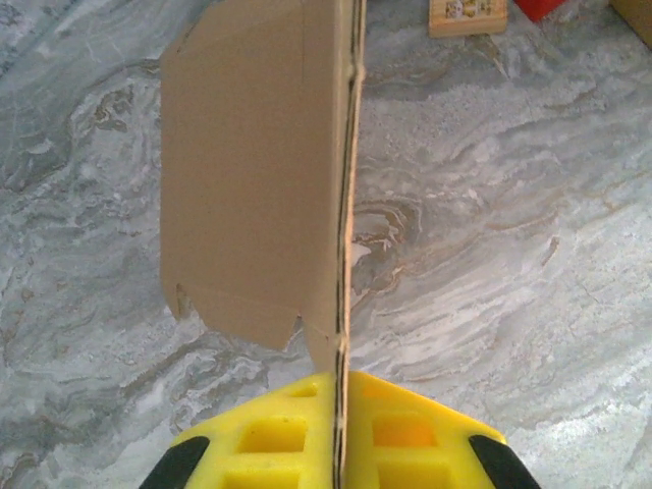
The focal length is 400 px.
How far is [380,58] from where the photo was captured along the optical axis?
13.67 inches

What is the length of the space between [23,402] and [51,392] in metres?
0.034

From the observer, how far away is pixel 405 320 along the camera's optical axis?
0.317 metres

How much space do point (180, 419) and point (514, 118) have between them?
37.9 centimetres

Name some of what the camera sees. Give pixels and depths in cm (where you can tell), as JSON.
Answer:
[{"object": "small wooden block", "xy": [467, 15], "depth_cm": 31.8}, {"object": "paper box", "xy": [255, 173]}]

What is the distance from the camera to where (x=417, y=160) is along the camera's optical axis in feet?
1.081

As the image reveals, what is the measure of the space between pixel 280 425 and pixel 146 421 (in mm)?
353

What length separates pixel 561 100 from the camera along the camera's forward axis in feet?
1.013

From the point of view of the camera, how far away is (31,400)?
390 millimetres

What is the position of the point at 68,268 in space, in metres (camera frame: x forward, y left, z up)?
(0.397, 0.263, -0.023)

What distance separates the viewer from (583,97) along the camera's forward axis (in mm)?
306

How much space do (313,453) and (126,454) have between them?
0.387m

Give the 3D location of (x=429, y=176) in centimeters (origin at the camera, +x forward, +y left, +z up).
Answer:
(32.6, -8.0, 5.6)

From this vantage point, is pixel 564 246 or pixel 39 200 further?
pixel 39 200

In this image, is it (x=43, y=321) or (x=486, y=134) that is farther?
(x=43, y=321)

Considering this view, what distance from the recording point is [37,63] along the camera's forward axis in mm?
438

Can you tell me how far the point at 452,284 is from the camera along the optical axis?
31.2cm

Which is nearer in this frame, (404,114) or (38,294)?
(404,114)
